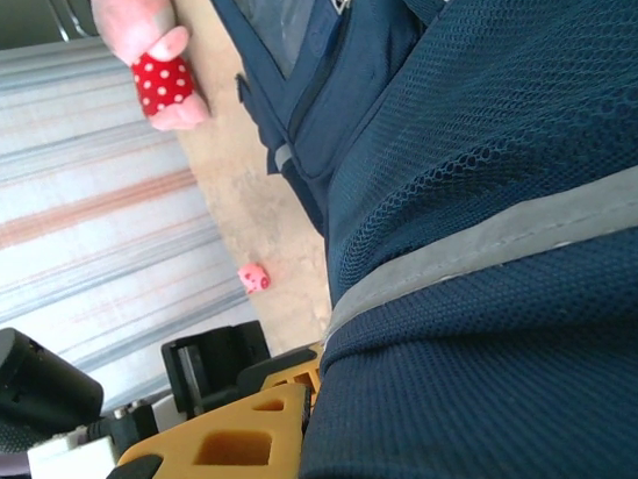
depth from camera for pixel (142, 263)
a: 72.2 cm
b: 131.2 cm
a: 72.2 cm
depth from camera for pixel (84, 313)
a: 17.6 cm
b: 132.2 cm
c: 67.5 cm
d: 34.5 cm
c: 67.5 cm
depth from camera for pixel (217, 136)
a: 57.6 cm
b: 33.1 cm
a: 57.6 cm
depth from camera for pixel (280, 372)
a: 9.6 cm
b: 2.0 cm
c: 21.2 cm
d: 4.4 cm
c: 21.2 cm
